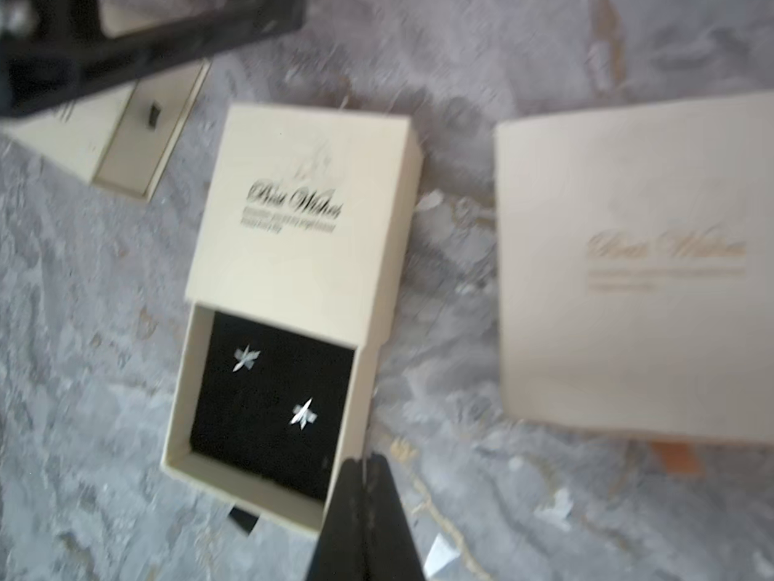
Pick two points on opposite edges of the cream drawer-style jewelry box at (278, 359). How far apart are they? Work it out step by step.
Physical span ~ 15.4 cm
Edge pixels: (248, 510), (328, 110)
Span in the image = sqrt((328 - 248)**2 + (510 - 110)**2) = 408 px
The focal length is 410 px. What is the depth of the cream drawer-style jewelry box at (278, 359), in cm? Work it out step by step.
Depth = focal length * physical span / span in the image = 410 * 15.4 / 408 = 15.5 cm
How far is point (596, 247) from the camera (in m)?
0.128
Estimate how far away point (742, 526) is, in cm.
13.6
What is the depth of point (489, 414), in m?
0.162
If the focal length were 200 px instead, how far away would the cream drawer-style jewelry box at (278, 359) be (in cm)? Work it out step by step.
Depth = focal length * physical span / span in the image = 200 * 15.4 / 408 = 7.5 cm
